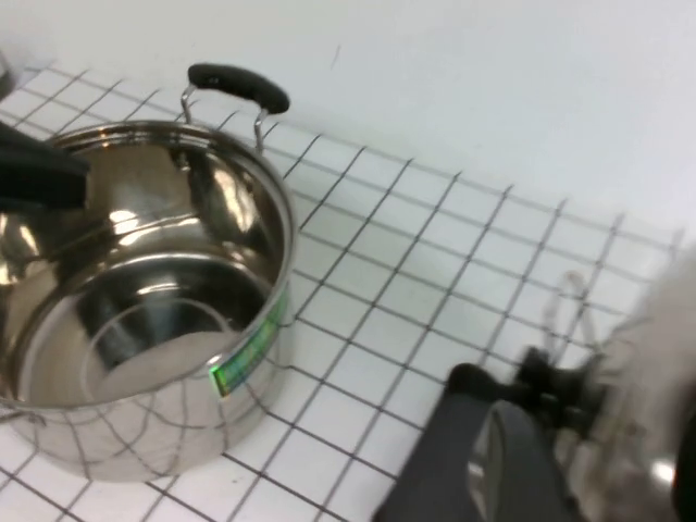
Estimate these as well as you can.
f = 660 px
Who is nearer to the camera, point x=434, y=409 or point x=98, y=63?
point x=434, y=409

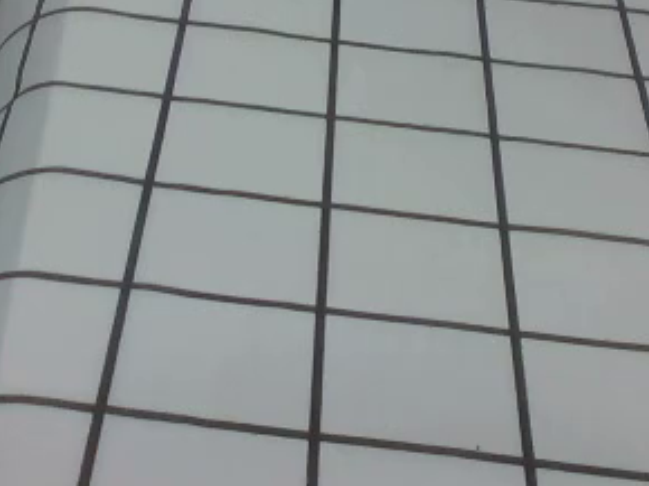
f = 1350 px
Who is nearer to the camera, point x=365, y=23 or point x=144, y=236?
point x=144, y=236

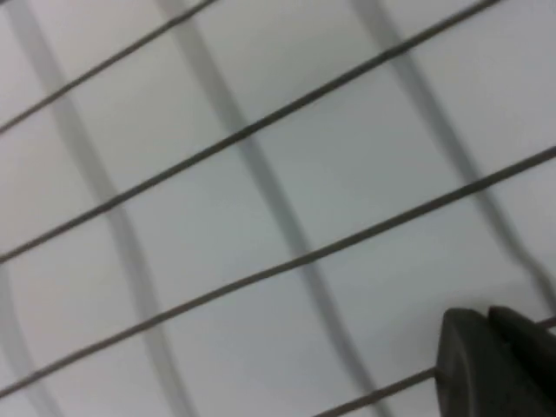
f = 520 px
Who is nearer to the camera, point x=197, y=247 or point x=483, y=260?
point x=483, y=260

